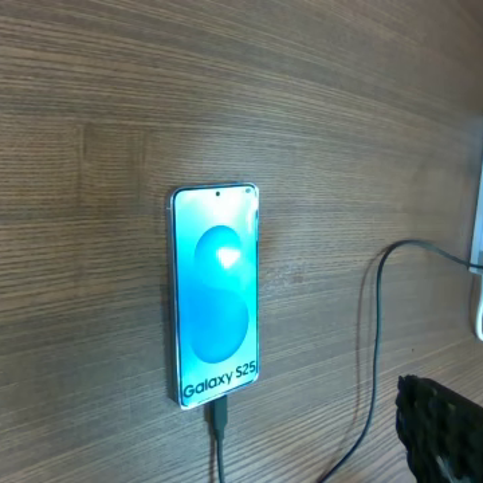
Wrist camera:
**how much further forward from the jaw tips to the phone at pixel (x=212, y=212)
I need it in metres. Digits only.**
0.186

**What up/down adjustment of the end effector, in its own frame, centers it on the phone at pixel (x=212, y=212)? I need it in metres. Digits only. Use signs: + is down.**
0.032

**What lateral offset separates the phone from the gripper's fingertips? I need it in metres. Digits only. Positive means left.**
-0.006

